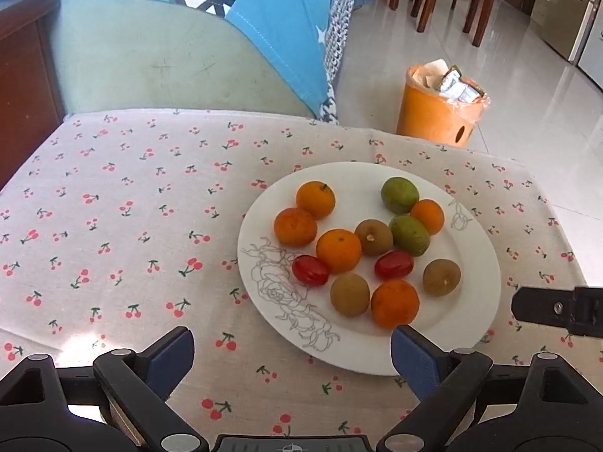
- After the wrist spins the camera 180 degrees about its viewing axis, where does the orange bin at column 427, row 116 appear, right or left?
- left
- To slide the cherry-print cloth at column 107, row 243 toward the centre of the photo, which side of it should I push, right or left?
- left
